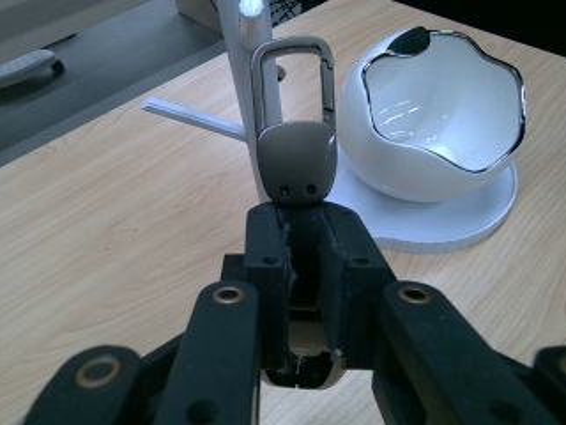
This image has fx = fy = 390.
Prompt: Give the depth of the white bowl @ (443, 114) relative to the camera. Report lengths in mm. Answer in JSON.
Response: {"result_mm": 337}

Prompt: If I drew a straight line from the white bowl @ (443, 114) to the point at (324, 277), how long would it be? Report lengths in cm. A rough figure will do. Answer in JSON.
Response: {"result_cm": 29}

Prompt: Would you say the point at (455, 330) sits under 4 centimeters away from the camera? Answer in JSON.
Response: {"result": false}

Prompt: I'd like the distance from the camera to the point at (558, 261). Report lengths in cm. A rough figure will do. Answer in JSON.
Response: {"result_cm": 29}

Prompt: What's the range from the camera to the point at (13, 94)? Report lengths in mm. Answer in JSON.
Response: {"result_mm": 1573}

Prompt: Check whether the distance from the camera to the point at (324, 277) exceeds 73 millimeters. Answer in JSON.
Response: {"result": true}

